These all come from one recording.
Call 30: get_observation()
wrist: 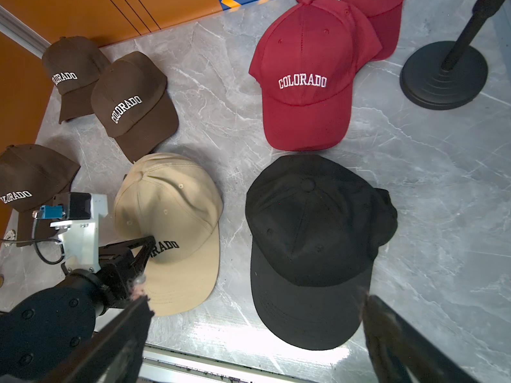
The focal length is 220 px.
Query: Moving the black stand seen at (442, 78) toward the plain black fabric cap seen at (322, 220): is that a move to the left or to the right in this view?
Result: Left.
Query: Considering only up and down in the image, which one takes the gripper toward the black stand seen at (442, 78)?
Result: Up.
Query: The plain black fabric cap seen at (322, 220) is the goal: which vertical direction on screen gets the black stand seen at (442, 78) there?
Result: Down.
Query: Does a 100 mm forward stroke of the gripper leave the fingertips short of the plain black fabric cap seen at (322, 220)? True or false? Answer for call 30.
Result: True.
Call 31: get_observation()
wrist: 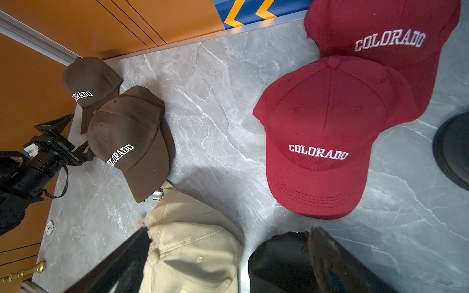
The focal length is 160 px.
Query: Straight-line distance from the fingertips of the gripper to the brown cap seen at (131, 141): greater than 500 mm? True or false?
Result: False.
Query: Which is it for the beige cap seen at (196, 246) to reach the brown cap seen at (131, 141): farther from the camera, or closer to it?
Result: Farther.
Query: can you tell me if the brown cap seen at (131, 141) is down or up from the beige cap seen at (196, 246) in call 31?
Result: Up.
